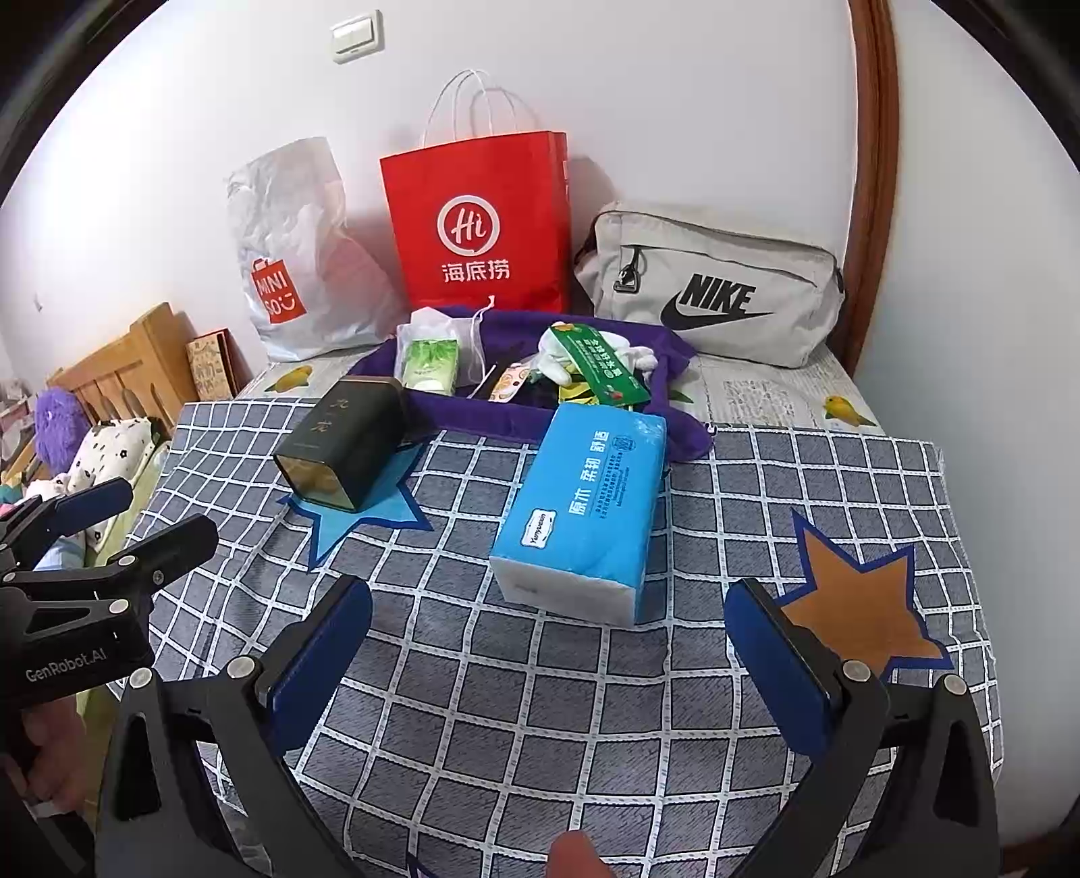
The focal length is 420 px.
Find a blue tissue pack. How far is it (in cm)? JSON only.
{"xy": [572, 544], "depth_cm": 23.3}
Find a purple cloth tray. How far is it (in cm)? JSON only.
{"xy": [504, 330], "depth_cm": 53.2}
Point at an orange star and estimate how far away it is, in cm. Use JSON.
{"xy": [856, 608], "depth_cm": 23.0}
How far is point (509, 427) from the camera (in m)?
0.378
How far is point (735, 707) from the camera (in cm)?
19.0
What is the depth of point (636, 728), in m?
0.193
